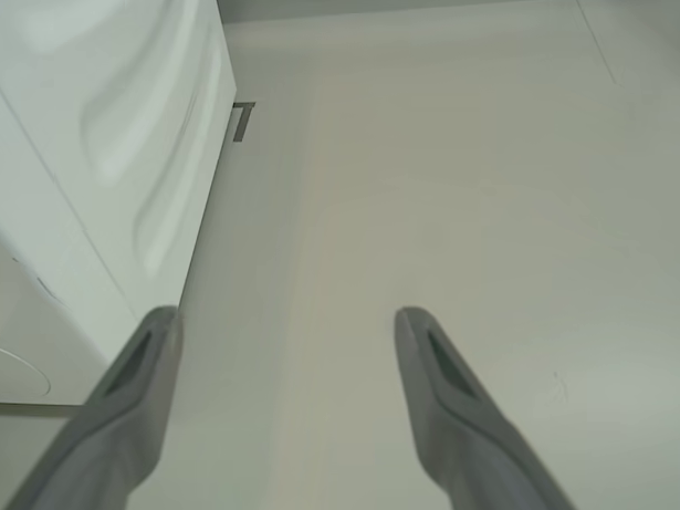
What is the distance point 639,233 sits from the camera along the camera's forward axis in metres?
0.524

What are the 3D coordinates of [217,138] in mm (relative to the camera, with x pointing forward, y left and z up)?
(638, 147, 136)

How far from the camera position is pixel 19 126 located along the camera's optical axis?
258 millimetres

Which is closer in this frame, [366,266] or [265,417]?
[265,417]

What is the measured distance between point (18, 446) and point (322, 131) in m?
0.492

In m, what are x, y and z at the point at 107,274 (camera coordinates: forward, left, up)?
(0.345, 0.156, -0.013)

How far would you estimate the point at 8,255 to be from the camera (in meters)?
0.252

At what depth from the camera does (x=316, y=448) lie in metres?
0.389

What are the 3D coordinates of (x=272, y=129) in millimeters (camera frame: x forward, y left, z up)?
(710, 91, 159)

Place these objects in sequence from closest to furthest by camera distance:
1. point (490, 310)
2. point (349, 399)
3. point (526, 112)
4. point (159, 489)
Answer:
1. point (159, 489)
2. point (349, 399)
3. point (490, 310)
4. point (526, 112)

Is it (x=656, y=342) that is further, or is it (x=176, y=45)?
(x=176, y=45)

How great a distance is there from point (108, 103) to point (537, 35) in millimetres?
639

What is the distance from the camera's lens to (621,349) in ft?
1.435

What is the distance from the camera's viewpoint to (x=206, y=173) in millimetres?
585

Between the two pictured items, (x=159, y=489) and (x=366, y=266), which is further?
(x=366, y=266)

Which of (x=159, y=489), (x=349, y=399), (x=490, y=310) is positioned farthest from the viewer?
(x=490, y=310)

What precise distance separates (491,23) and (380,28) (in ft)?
0.524

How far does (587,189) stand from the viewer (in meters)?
0.574

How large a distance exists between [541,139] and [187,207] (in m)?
0.392

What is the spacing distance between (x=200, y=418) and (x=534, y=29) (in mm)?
705

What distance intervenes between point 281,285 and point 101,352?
0.208 meters

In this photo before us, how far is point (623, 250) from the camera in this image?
51.2cm

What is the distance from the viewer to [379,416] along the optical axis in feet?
1.331
